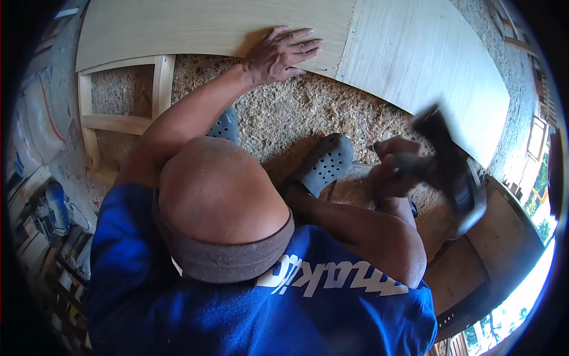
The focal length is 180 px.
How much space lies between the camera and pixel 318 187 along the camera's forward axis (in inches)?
19.72

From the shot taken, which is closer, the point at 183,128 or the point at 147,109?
the point at 183,128

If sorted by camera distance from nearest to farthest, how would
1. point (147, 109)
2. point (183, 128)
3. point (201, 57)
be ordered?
point (183, 128) → point (201, 57) → point (147, 109)

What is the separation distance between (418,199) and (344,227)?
0.65 metres

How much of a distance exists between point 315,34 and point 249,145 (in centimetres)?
35.0

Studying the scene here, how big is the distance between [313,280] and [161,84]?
528 mm

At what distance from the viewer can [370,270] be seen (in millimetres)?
168

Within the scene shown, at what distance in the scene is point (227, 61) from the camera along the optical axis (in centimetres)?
38.6

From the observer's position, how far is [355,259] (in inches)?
7.45

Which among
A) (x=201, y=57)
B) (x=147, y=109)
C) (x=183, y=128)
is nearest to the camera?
(x=183, y=128)

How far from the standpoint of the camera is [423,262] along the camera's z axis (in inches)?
6.37

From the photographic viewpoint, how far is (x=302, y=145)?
0.53m

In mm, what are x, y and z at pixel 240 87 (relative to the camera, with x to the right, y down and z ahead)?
(-79, -159, 295)

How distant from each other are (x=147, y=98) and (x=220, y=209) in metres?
0.57

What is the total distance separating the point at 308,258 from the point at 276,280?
0.09m

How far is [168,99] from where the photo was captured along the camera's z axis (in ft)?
1.33

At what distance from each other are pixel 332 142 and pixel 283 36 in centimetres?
30.2

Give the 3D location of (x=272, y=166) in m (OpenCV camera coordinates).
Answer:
(-0.038, -0.026, 0.566)

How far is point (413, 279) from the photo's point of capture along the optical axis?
14.7 centimetres

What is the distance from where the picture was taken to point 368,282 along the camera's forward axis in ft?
0.52

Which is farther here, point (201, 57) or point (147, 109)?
point (147, 109)

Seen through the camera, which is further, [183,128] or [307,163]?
[307,163]

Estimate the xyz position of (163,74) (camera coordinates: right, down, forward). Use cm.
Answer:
(-31.0, -25.7, 33.4)
